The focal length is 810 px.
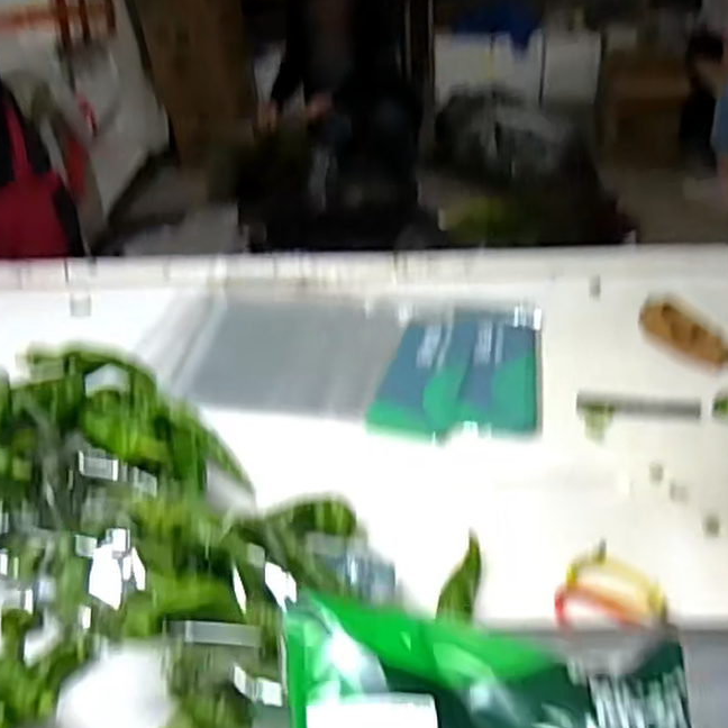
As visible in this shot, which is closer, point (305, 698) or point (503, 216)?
point (305, 698)

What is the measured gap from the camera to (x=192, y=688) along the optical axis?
65.8cm

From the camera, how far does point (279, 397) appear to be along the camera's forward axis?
1.020m

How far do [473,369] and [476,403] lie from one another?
6.9cm

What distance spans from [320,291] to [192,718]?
2.273ft

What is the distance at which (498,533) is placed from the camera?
829 millimetres

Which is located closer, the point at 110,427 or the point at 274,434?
the point at 110,427

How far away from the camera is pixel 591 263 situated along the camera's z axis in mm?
1226

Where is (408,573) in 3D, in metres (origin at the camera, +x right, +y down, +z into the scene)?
(0.043, 0.204, 0.790)

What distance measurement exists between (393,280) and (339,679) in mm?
892

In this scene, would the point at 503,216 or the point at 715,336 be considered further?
the point at 503,216

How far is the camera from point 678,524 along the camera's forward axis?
0.827 m

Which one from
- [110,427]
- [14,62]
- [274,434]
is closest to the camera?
[110,427]

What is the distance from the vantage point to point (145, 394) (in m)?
1.011

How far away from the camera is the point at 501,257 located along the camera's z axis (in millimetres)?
1246

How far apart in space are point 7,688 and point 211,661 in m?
0.167

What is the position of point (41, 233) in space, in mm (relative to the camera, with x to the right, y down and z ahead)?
(-536, -217, 1341)

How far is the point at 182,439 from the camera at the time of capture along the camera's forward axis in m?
0.907

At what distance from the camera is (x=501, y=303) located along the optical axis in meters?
1.151

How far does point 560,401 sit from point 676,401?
0.434 feet

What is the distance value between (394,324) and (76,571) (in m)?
0.550

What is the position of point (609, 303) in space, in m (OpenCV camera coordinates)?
(0.343, -0.084, 1.134)

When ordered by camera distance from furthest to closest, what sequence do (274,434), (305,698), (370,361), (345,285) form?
(345,285), (370,361), (274,434), (305,698)
